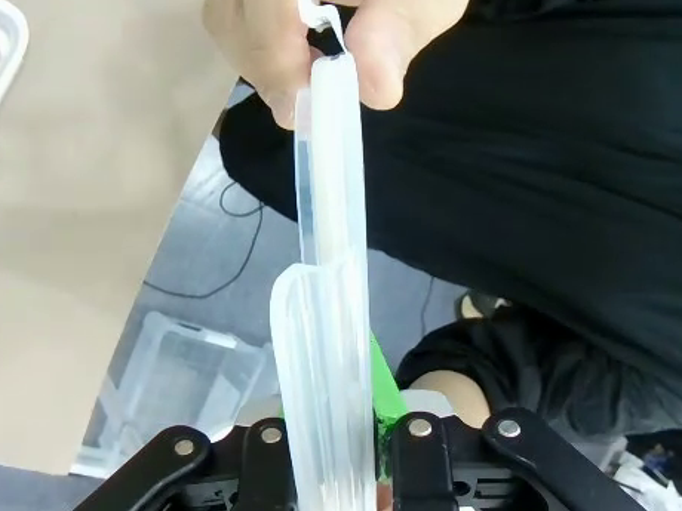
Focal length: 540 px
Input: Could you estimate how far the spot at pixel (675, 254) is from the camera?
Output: ~374 mm
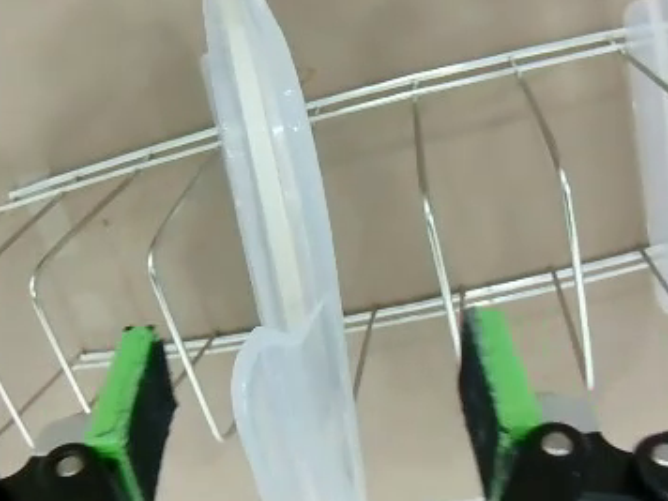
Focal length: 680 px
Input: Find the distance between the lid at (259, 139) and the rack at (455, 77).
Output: ~162 mm
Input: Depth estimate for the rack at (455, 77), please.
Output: ~243 mm
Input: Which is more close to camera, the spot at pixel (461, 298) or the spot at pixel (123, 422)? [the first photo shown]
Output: the spot at pixel (123, 422)
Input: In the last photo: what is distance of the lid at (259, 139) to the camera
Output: ~98 mm
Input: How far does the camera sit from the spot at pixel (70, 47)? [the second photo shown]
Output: ~258 mm
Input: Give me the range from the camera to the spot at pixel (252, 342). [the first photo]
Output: ~1747 mm
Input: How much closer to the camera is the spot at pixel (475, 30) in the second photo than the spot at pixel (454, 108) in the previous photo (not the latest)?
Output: 238 mm
